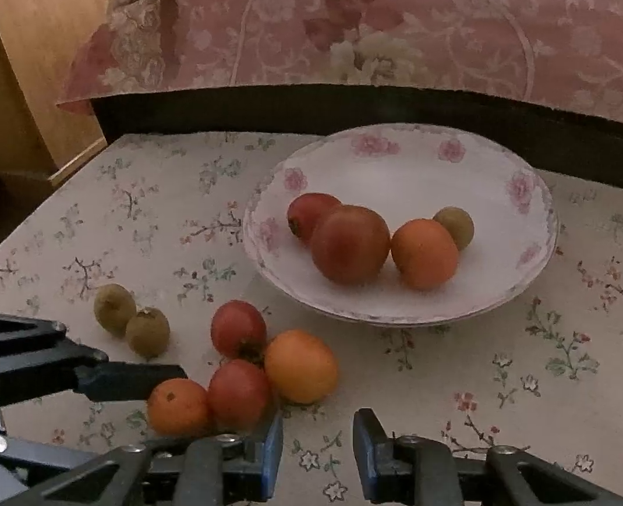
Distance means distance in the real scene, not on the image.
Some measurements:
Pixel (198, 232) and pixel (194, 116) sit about 6.7 inches from each other.
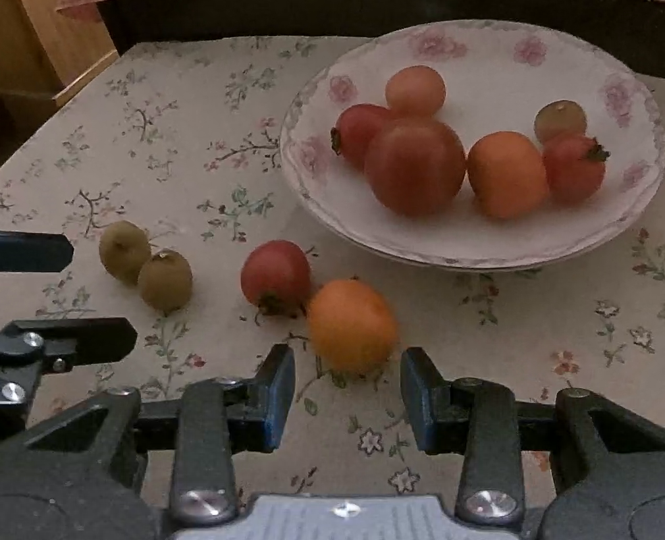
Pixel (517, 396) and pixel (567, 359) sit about 1.0 inches from each other.
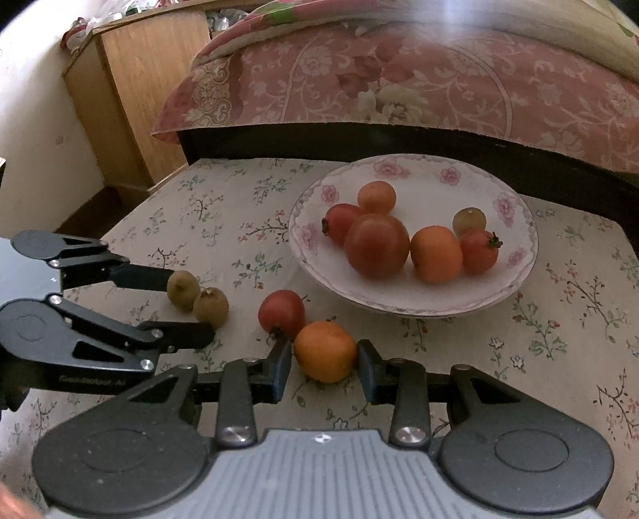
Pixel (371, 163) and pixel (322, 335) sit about 7.3 inches from each other.
